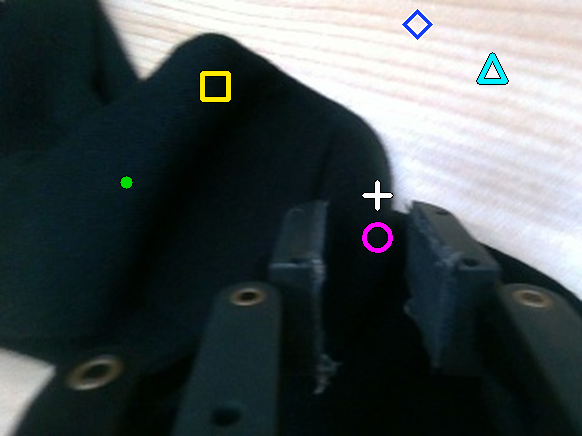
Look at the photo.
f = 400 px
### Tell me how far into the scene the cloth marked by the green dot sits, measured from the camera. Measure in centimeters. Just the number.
11.6

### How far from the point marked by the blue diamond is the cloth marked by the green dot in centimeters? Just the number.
11.3

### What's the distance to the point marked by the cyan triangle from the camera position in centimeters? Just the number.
12.6

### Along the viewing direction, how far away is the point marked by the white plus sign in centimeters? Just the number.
10.1

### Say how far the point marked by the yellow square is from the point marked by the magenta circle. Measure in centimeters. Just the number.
6.7

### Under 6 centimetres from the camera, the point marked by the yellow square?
No

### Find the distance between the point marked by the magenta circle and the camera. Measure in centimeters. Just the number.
9.6

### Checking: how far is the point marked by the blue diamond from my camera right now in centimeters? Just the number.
13.9

